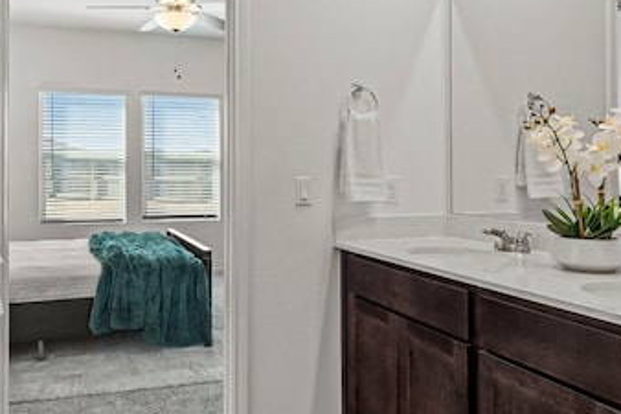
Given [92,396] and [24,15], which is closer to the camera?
[92,396]

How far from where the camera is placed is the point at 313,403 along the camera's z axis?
8.94 feet

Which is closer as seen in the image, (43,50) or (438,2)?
(438,2)

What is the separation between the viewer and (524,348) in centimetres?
175

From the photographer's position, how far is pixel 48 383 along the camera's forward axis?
11.4ft

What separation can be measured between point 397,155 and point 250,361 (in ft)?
3.71

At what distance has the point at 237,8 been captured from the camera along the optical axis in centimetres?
248

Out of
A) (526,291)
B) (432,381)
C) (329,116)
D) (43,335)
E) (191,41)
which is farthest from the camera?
(191,41)

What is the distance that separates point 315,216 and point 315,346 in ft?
1.87

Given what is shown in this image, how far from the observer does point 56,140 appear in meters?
6.46

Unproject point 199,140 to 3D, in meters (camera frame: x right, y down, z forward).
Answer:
(-1.34, -0.79, 7.18)

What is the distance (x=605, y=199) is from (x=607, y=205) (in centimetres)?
8

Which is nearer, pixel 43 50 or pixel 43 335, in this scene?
pixel 43 335

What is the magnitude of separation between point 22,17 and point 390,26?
4.64m

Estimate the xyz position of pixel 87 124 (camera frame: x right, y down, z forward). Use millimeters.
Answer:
(-2493, -924, 6606)

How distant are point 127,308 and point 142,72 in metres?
3.54

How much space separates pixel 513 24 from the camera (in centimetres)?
265

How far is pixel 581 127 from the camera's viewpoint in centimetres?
234

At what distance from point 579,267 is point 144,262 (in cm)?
290

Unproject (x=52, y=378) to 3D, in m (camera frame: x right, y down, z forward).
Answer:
(-1.52, 1.00, 3.55)

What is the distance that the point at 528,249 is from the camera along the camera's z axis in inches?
98.9

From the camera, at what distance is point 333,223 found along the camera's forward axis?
2.74 m

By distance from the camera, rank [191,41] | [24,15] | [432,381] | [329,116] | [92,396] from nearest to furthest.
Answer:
[432,381], [329,116], [92,396], [24,15], [191,41]
